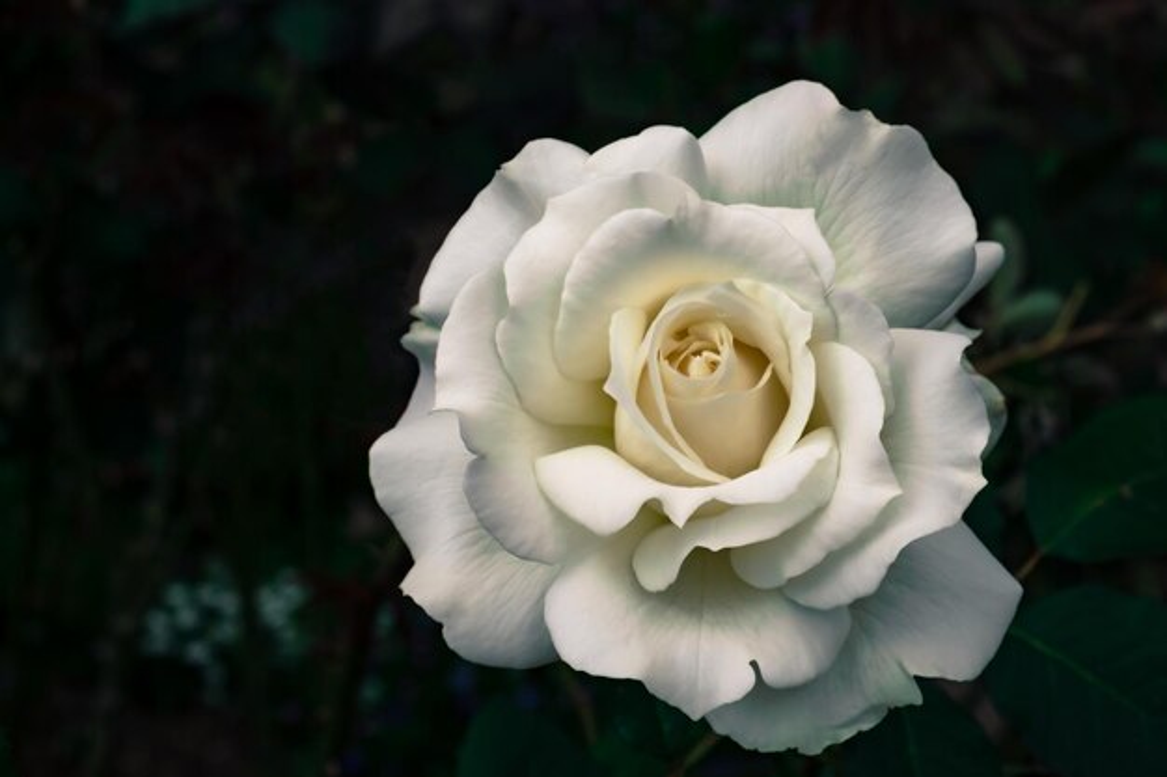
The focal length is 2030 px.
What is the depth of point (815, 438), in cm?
30.7
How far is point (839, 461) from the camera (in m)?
0.30
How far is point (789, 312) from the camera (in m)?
0.31
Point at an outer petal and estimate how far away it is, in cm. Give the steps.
Position in the image: (685, 628)
Edge pixels: (547, 606), (837, 651)
Apparent size = √((837 − 547)² + (651 − 606)²) = 293 px
Actual size ≈ 4.4 cm
Depth = focal length × actual size ÷ apparent size = 2030 × 4.4 ÷ 293 = 30.5 cm
